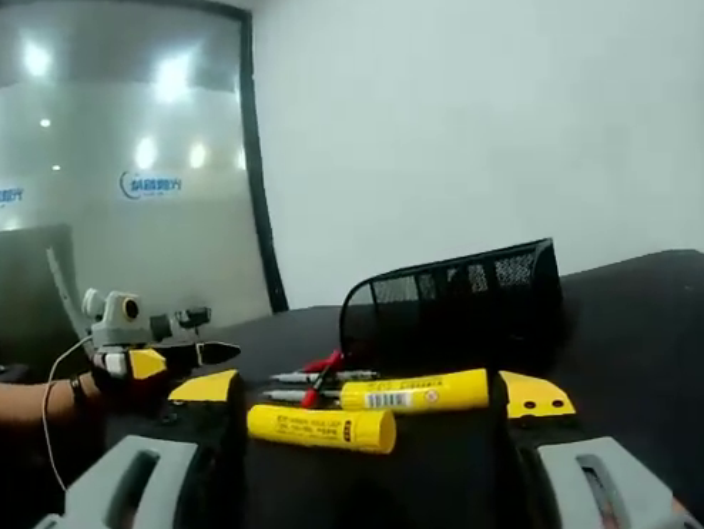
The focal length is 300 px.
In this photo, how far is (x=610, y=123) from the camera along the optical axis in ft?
1.191

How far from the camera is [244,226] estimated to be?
3.812ft

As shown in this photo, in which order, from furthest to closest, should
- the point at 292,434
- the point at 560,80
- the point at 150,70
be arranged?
the point at 150,70 > the point at 560,80 > the point at 292,434

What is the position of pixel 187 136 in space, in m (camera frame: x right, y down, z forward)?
(-0.668, -0.492, 1.000)

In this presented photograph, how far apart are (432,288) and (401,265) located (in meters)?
0.454

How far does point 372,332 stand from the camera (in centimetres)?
36.8

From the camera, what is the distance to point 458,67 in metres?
0.561

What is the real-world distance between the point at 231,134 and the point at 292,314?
801mm

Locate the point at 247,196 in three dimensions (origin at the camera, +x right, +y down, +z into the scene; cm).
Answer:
(-43.8, -27.6, 118.3)

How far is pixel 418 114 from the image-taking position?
0.661 m

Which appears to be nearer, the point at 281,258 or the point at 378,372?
the point at 378,372

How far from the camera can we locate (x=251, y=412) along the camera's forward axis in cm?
21.2

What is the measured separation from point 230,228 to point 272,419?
1036 mm

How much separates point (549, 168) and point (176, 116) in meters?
1.271

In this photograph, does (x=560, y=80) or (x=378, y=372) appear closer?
(x=378, y=372)

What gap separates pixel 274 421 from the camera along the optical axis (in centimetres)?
19.8

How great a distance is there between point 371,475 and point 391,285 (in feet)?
0.795

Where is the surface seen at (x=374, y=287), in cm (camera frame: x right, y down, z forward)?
(2.8, 2.9, 38.1)

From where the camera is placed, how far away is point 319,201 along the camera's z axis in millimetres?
959

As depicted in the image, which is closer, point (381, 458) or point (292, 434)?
point (381, 458)

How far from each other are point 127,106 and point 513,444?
1343mm

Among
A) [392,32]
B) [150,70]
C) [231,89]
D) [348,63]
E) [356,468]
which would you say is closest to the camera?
[356,468]

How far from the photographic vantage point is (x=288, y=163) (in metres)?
1.055
